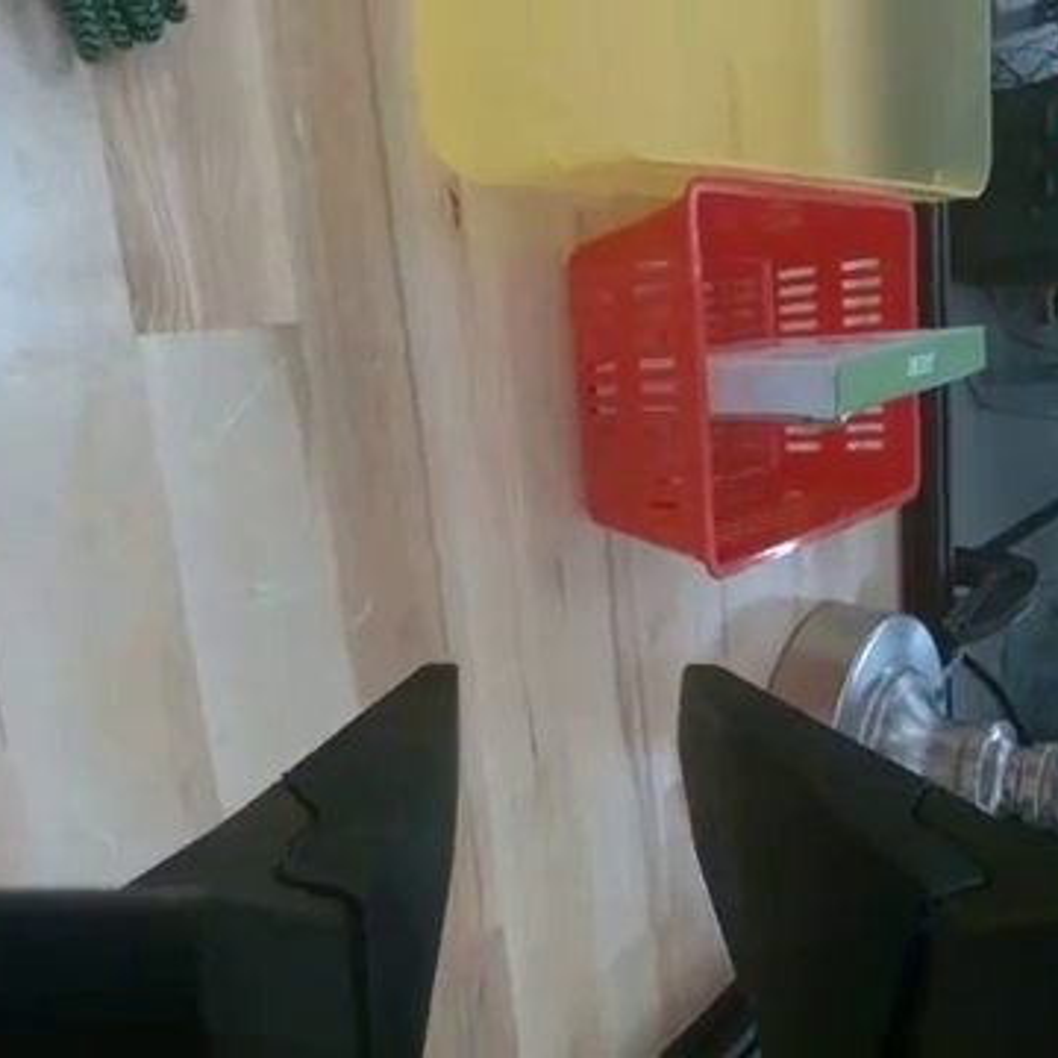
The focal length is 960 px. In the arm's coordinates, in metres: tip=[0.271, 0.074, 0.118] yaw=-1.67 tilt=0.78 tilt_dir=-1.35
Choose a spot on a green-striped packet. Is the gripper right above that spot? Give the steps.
Green-striped packet: at (850, 374)
Spot straight below the gripper: (98, 556)
Gap right in the image: about 0.178 m
Gap up in the image: about 0.042 m
Image right, in the arm's axes = (cos(yaw), sin(yaw)) = (cos(-1.67), sin(-1.67)) = (-0.099, -0.995)
Image up, in the arm's axes = (-sin(yaw), cos(yaw)) = (0.995, -0.099)
Move = gap right * image right + gap up * image up = 0.178 * (-0.099, -0.995) + 0.042 * (0.995, -0.099) = (0.024, -0.181) m
Goal = tip + move = (0.271, 0.074) + (0.024, -0.181) = (0.295, -0.107) m
Length of the move = sqrt(0.024^2 + (-0.181)^2) = 0.183 m
Lined up (within 0.02 m)? 0.183 >= 0.02, so no
